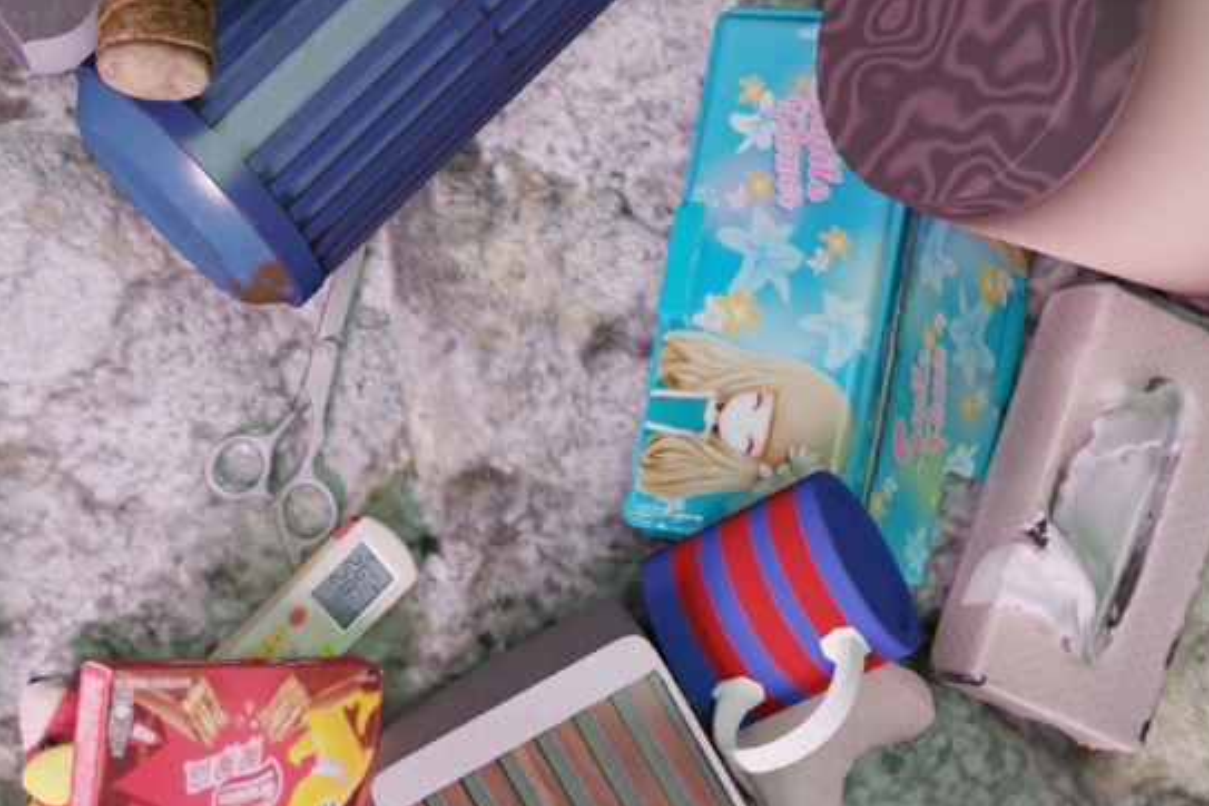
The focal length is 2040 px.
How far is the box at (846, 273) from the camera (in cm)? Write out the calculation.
Opposite edges: (778, 10), (676, 539)
Actual size: about 22.4 cm
Apparent size = sqrt((778 - 676)^2 + (539 - 10)^2) = 539 px
Depth = focal length * actual size / apparent size = 2040 * 22.4 / 539 = 84.8 cm
